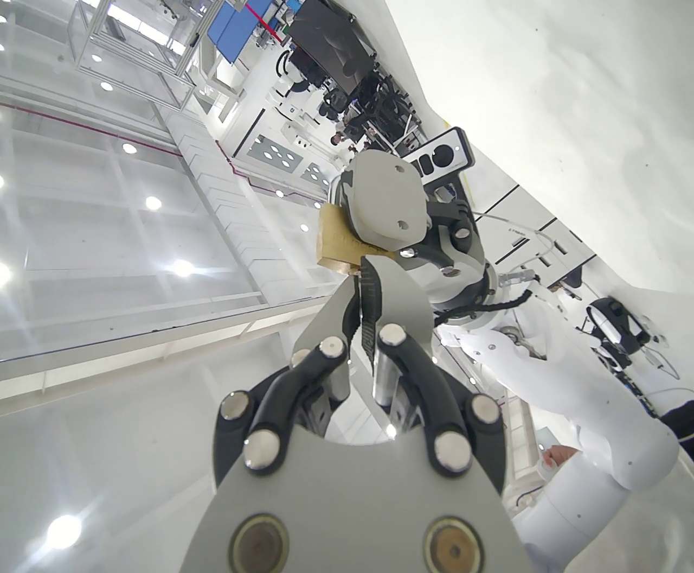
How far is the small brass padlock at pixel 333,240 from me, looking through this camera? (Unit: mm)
It's 125 millimeters away.
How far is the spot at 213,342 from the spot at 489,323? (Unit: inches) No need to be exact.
The distance is about 127 inches.
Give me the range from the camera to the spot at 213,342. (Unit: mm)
The camera is 2894 millimeters from the spot at 213,342.
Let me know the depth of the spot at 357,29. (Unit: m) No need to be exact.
Somewhere near 3.22 meters.
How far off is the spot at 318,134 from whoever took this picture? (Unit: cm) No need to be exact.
Somewhere near 522 centimeters.
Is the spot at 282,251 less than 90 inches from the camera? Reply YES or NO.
NO
